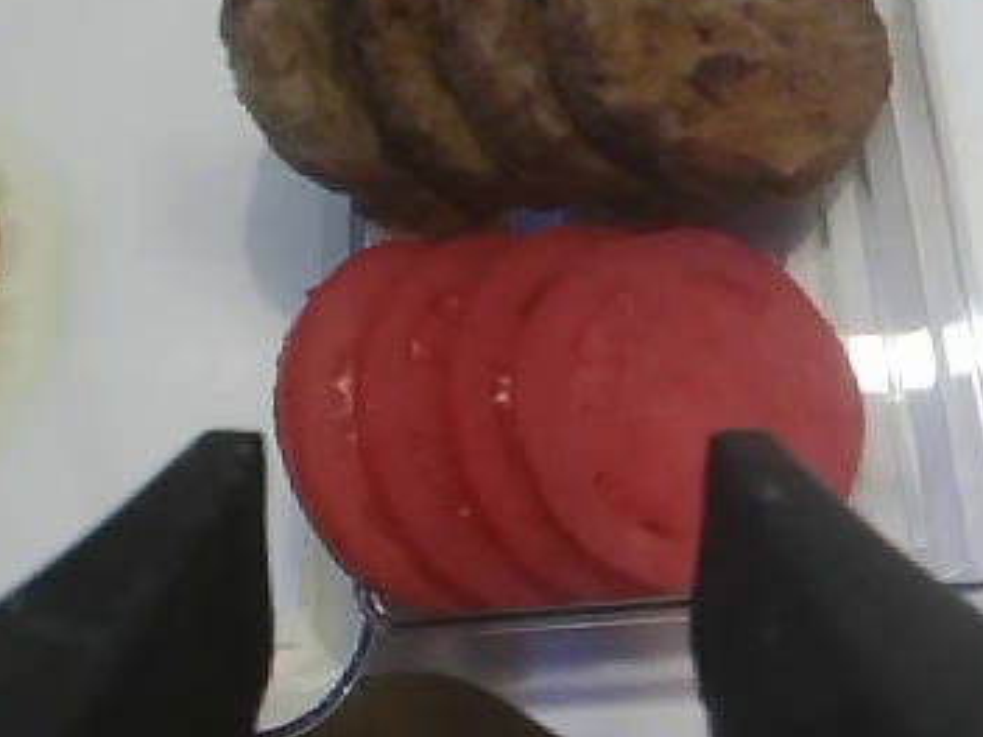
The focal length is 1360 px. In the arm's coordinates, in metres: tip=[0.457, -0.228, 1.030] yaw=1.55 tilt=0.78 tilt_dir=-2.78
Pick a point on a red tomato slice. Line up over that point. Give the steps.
Red tomato slice: pixel (677, 336)
Spot straight below the gripper: (790, 646)
Error right in the picture ≈ -0.016 m
Error up in the picture ≈ 0.065 m
Picture right, in the arm's axes = (cos(yaw), sin(yaw)) = (cos(1.55), sin(1.55)) = (0.021, 1.000)
Picture up, in the arm's axes = (-sin(yaw), cos(yaw)) = (-1.000, 0.021)
Move = error right · picture right + error up · picture up = -0.016 · (0.021, 1.000) + 0.065 · (-1.000, 0.021) = (-0.065, -0.015) m
Goal = tip + move = (0.457, -0.228) + (-0.065, -0.015) = (0.392, -0.243) m
Length of the move = √((-0.065)² + (-0.015)²) = 0.067 m
Lined up before moving (within 0.02 m)? 0.067 ≥ 0.02, so no
